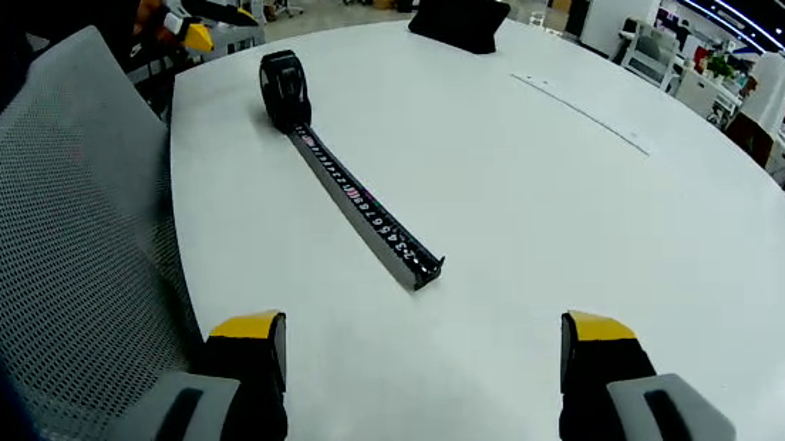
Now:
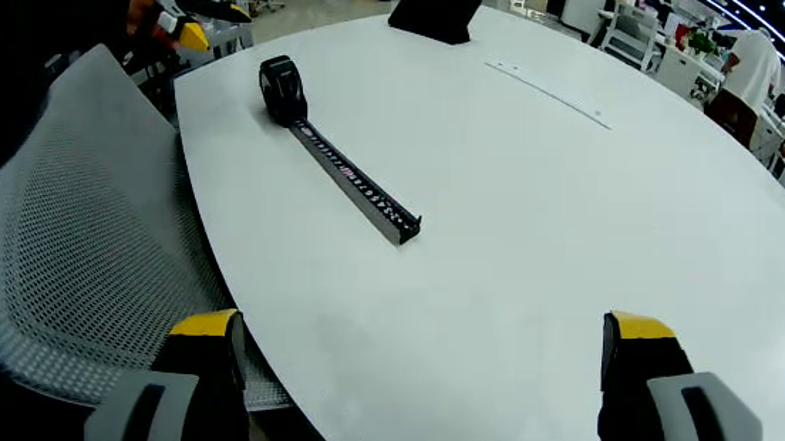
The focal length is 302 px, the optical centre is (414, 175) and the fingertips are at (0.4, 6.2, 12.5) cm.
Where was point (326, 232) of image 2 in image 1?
[321, 268]
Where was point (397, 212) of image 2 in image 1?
[413, 250]
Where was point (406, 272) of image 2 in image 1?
[421, 325]
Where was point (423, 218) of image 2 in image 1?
[445, 260]
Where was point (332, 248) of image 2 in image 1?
[327, 289]
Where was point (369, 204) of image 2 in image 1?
[376, 236]
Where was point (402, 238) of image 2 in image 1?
[418, 282]
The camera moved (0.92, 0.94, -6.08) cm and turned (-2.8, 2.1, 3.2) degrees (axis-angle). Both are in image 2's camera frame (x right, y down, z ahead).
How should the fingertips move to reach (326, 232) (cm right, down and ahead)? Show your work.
Match in image 1: (321, 268)
Lens distortion: too large to triangulate
Depth by eye: about 27.4 cm
Right of the camera: about -8.3 cm
Down from the camera: about 5.4 cm
Offset = (right, down, depth) - fingertips = (-8.3, 5.4, 27.4) - (0.4, 6.2, 12.5) = (-8.7, -0.8, 14.9) cm
Between the fingers? no
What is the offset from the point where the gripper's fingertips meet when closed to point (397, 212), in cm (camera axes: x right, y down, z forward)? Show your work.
Match in image 1: (413, 250)
Lens distortion: small
With the camera's turn undone = (413, 250) rotated by (2.8, -2.1, -3.2) degrees = (406, 235)
Parallax in y = 235 - 212 = 23 px
Pixels from centre = 235 - 175 = 60 px
Depth = (focal length * move down - pixels from centre * move ahead) / parallax = (302 * 0.94 - 60 * (-6.08)) / 23 = (283.88 - (-364.8)) / 23 = 648.68 / 23 = 28.2 cm
Right of the camera = (x - centre x) * depth / focal length = (397 - 414) * 28.2 / 302 = -1.6 cm
Down from the camera = (y - centre y) * depth / focal length = (212 - 175) * 28.2 / 302 = 3.5 cm
Offset = (right, down, depth) - fingertips = (-1.6, 3.5, 28.2) - (0.4, 6.2, 12.5) = (-2.0, -2.7, 15.7) cm
Between the fingers? no
